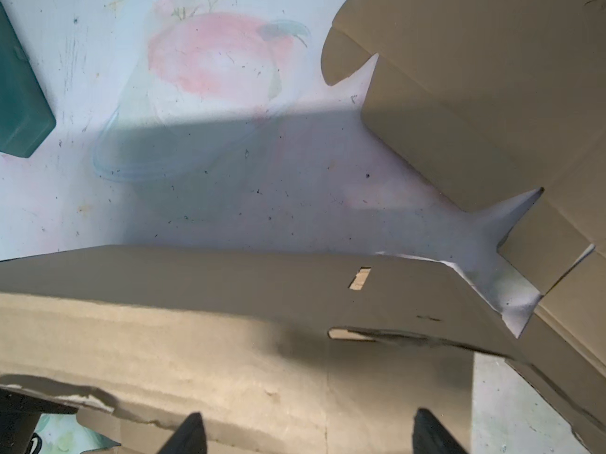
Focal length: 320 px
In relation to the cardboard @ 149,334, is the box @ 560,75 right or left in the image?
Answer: right
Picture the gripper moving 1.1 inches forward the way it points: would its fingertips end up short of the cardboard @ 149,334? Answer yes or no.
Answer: yes
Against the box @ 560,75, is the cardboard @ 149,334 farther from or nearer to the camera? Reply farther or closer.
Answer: closer
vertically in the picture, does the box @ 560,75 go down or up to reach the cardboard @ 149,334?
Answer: down
